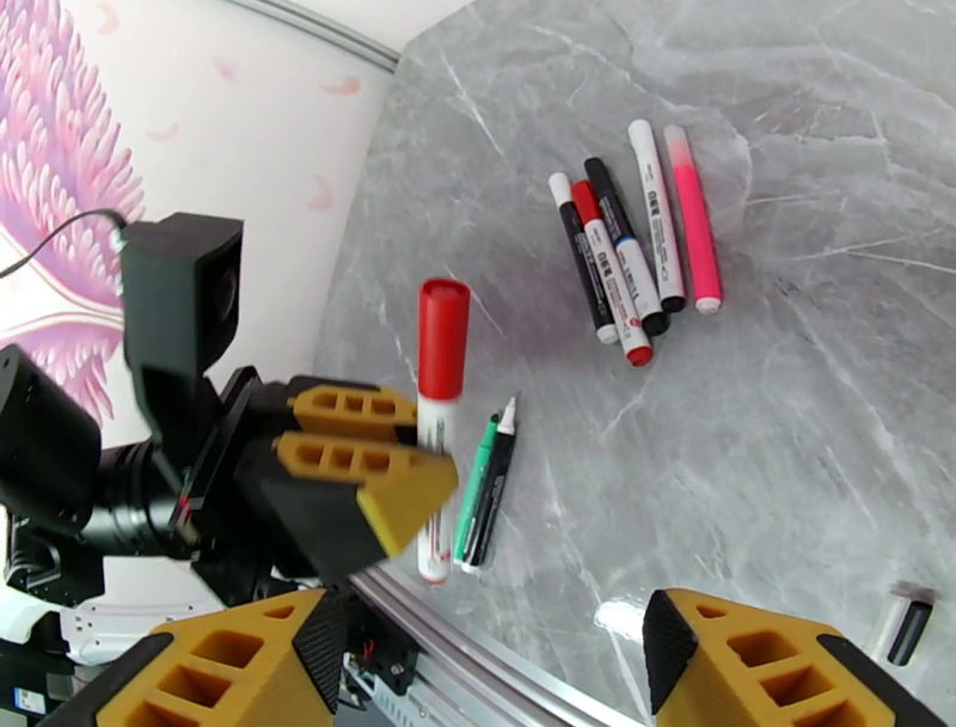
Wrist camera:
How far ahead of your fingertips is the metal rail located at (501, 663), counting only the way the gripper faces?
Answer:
Approximately 13.8 centimetres.
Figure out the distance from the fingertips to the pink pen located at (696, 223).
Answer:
Approximately 26.0 centimetres.
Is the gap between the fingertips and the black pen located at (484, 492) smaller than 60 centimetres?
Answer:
Yep.
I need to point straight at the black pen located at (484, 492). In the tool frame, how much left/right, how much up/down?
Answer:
0.7 centimetres left / 16.7 centimetres down.
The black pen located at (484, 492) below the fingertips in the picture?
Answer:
Nope.
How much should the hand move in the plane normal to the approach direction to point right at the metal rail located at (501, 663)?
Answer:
0.5 centimetres right / 27.2 centimetres down.
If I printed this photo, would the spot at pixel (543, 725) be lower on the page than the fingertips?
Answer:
Yep.
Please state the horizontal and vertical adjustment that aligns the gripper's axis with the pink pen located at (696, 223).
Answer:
12.1 centimetres right / 3.3 centimetres up.
